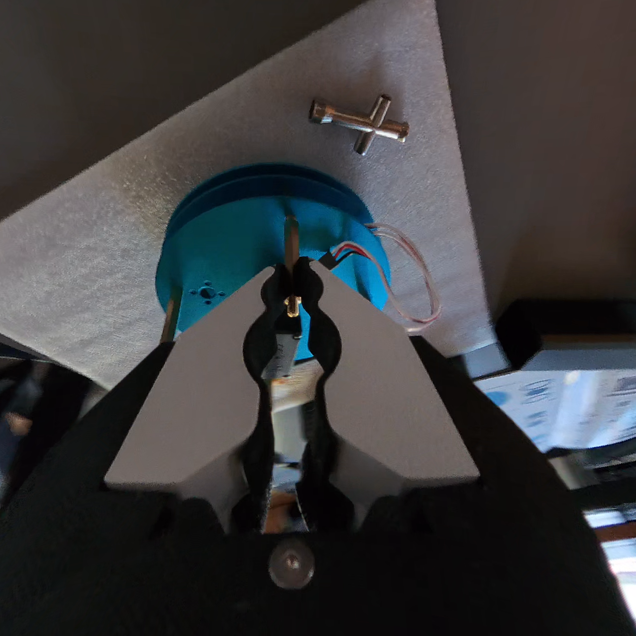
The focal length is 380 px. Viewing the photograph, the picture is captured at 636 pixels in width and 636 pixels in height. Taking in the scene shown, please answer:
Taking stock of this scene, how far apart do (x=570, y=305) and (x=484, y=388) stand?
0.14 meters

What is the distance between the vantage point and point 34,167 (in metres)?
0.17

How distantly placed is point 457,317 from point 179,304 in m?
0.21

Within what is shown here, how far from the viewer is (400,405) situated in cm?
8.0

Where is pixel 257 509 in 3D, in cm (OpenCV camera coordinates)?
(-5.0, 15.7, 32.2)

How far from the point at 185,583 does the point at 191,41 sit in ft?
0.56

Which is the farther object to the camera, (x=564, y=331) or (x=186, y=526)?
(x=564, y=331)

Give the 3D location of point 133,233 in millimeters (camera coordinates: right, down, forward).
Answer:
(-102, -47, 204)

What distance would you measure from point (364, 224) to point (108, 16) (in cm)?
13.0

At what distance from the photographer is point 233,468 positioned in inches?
2.74

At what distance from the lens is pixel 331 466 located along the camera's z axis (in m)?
0.07

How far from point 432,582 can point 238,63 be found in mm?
175

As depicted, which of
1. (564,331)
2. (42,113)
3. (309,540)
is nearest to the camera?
(309,540)

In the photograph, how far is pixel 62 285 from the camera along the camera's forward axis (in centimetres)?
22.7

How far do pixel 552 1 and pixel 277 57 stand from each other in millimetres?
109

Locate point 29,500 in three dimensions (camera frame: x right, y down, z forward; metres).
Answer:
(-0.046, 0.029, 0.061)

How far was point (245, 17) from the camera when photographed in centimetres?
13.7

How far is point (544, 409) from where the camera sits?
469mm

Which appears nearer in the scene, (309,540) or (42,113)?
(309,540)

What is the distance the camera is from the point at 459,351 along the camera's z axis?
0.35 meters

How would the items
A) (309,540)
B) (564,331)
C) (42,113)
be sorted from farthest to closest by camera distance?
(564,331)
(42,113)
(309,540)

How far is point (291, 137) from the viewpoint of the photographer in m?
0.17
